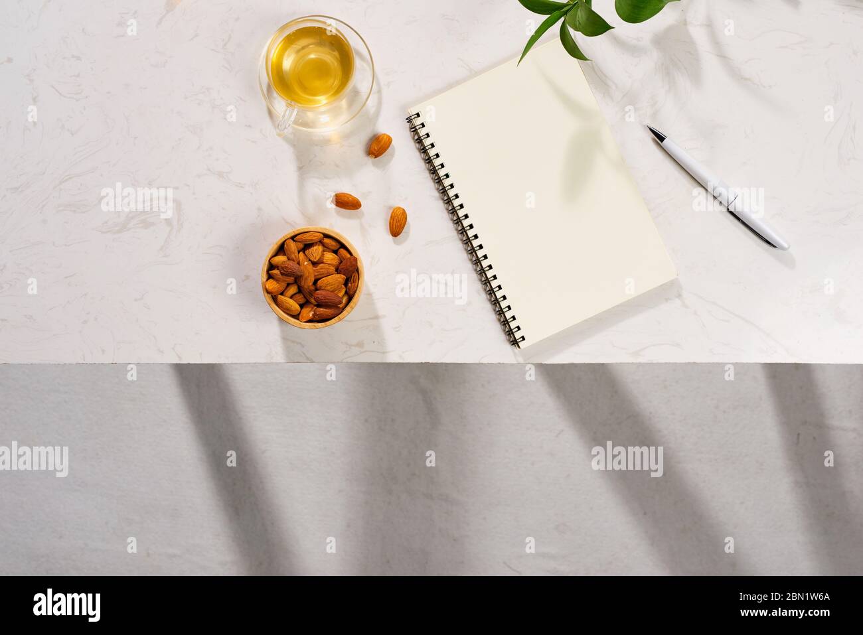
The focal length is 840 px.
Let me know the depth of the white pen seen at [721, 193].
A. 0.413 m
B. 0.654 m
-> B
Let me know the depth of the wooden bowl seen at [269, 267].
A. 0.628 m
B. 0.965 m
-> A
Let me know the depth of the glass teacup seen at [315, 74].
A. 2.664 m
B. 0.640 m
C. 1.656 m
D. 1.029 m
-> B
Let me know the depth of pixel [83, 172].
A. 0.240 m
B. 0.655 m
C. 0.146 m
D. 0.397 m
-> B
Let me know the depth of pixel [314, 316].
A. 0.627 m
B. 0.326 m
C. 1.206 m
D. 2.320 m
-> A
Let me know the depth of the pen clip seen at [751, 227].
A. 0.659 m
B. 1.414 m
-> A
